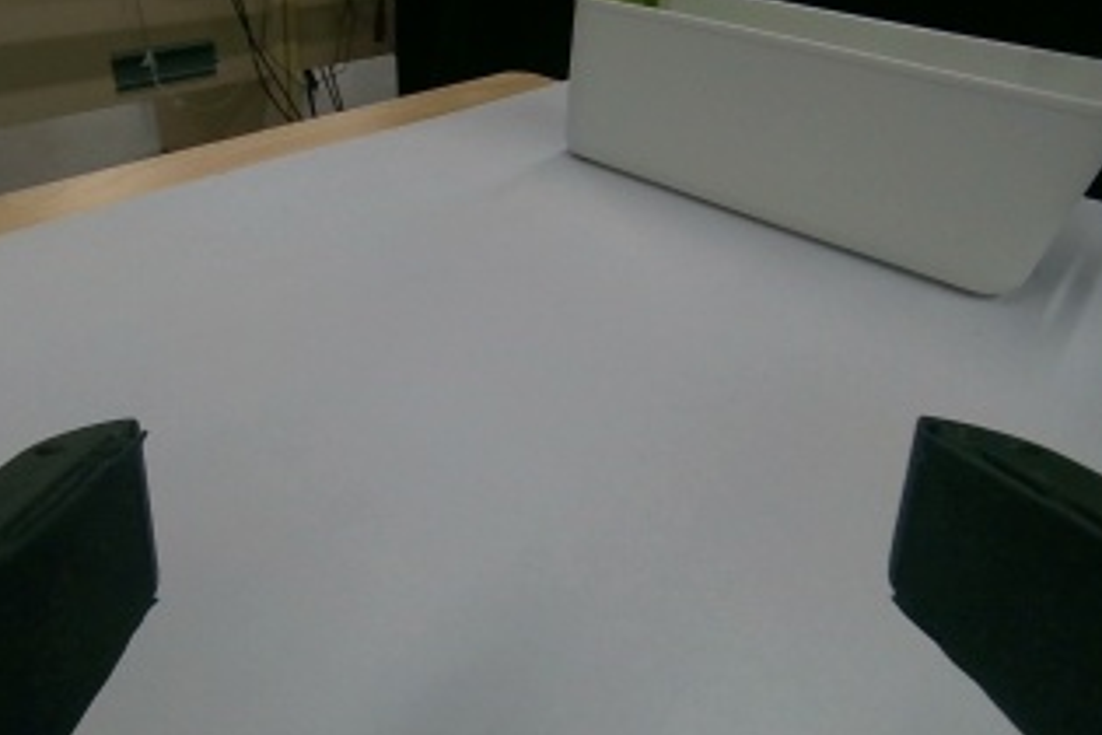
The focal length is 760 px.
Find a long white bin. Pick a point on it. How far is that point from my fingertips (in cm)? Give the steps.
Where the fingertips would meet: at (506, 449), depth: about 11.4 cm
Long white bin: at (855, 138), depth: about 36.4 cm
Forward = object depth - fingertip depth = 36.4 - 11.4 = 25.0 cm
Right of the fingertips: about 18.9 cm
Down from the fingertips: about -13.3 cm
Straight-line distance = sqrt(forward^2 + right^2 + down^2) = sqrt(25.0^2 + 18.9^2 + (-13.3)^2) = 34.0 cm
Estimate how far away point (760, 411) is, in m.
0.285
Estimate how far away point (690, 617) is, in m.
0.208
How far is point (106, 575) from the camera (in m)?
0.080
